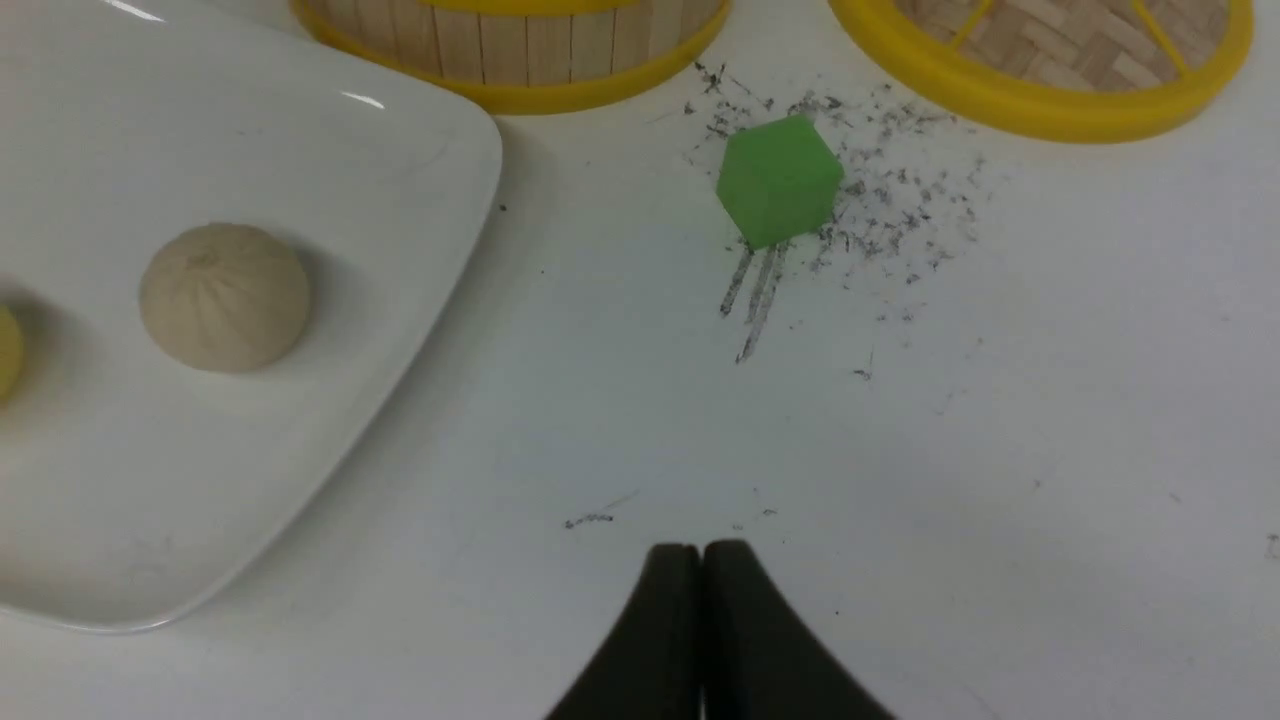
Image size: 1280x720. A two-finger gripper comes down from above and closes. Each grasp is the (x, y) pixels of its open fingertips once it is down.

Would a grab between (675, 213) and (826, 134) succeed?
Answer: Yes

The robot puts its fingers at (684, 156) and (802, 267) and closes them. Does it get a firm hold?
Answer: Yes

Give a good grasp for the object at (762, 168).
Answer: [[717, 267], [828, 134]]

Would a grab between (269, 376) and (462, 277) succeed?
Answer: No

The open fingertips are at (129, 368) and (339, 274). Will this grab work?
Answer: Yes

